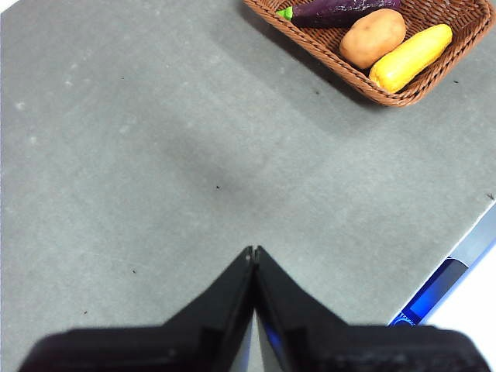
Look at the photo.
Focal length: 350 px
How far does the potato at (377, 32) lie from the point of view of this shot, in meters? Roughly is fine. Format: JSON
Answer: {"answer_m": 0.45}
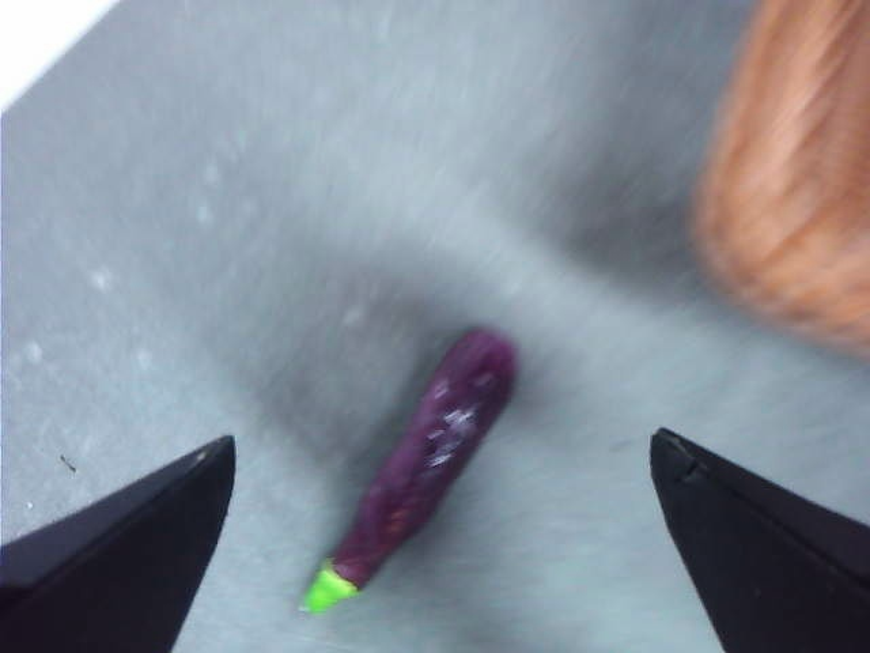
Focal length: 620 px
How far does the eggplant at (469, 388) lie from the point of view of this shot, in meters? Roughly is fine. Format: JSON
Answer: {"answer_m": 0.32}
